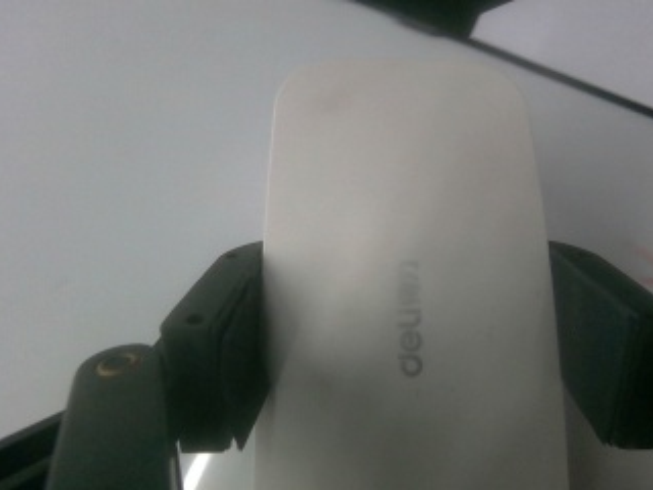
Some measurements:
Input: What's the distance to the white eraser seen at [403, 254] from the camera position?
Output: Its depth is about 9.1 centimetres.
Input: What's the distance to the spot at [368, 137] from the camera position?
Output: Its depth is about 10.1 centimetres.
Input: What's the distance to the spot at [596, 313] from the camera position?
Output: Its depth is about 7.3 centimetres.
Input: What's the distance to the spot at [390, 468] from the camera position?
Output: Its depth is about 8.1 centimetres.
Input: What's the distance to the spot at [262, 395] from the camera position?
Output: Its depth is about 8.7 centimetres.
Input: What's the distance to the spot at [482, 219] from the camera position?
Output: Its depth is about 9.2 centimetres.
